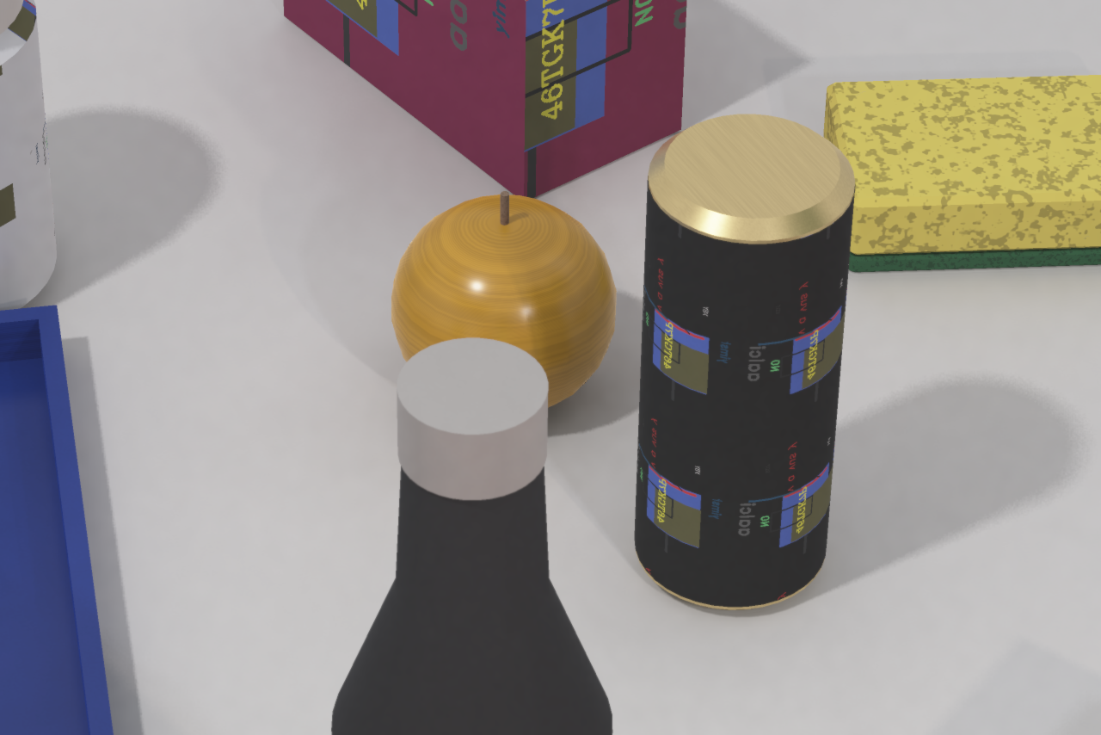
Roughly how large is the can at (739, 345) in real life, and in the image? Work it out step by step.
True span: about 13.9 cm
Edges: (721, 608), (756, 115)
Span in the image = sqrt((756 - 721)^2 + (608 - 115)^2) = 494 px
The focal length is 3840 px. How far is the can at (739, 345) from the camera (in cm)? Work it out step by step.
Depth = focal length * true span / span in the image = 3840 * 13.9 / 494 = 108.0 cm
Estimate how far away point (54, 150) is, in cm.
120.8
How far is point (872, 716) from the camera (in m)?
1.02
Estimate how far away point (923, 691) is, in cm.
102.5
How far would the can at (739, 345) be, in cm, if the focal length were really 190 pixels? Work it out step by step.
Depth = focal length * true span / span in the image = 190 * 13.9 / 494 = 5.3 cm
